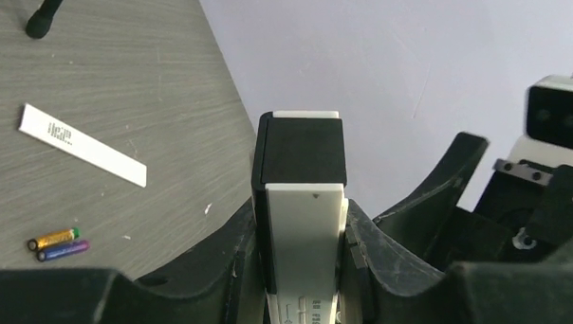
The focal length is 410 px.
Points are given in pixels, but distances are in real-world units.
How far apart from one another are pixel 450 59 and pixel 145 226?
24.24 inches

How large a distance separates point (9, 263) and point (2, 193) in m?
0.056

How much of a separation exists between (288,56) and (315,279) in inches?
29.51

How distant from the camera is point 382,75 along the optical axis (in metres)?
0.795

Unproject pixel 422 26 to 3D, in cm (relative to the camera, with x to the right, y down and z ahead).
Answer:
(26.0, -26.0, 76.0)

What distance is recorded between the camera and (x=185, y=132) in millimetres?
611

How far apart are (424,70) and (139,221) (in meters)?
0.584

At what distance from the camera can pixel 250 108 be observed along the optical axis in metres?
0.865

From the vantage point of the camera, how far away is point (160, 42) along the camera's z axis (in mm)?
637

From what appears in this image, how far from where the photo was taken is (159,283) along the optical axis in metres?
0.073

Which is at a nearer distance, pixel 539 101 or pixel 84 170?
pixel 539 101

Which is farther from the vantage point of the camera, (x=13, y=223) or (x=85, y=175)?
(x=85, y=175)

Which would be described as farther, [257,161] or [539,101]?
[539,101]

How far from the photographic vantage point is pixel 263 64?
842 mm

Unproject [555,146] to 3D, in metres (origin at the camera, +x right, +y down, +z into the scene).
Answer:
(0.182, -0.011, 0.266)

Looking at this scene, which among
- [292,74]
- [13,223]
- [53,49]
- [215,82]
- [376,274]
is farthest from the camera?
[292,74]

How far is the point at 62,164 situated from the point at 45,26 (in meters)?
0.140

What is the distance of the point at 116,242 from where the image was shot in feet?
1.383

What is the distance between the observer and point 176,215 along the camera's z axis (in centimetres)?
52.4

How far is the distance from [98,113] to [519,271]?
48.9 centimetres

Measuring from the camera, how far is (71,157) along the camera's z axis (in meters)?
0.409

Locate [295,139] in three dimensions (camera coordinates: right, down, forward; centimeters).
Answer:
(0.2, -0.6, 10.5)

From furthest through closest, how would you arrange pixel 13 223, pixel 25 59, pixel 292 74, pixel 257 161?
pixel 292 74 → pixel 25 59 → pixel 13 223 → pixel 257 161
